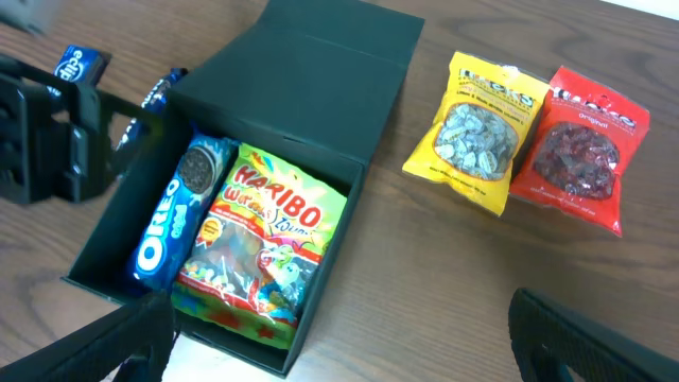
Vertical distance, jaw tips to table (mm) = 261
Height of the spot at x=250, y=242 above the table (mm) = 23
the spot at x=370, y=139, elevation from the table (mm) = 68
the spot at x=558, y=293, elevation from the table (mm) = 0
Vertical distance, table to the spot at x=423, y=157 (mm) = 23
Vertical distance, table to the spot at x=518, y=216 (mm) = 0
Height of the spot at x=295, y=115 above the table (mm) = 68
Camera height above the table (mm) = 362
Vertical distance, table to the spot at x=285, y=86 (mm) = 51
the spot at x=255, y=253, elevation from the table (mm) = 19
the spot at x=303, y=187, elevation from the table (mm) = 33
